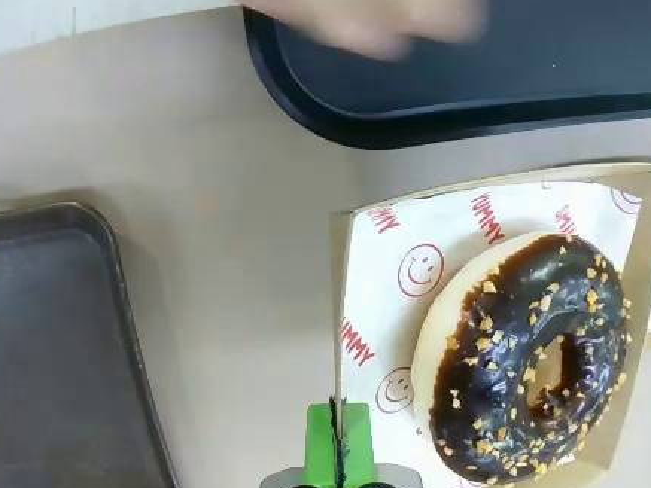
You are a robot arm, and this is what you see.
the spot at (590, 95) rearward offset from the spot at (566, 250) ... 18.0 cm
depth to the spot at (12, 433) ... 34.6 cm
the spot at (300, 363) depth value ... 36.6 cm
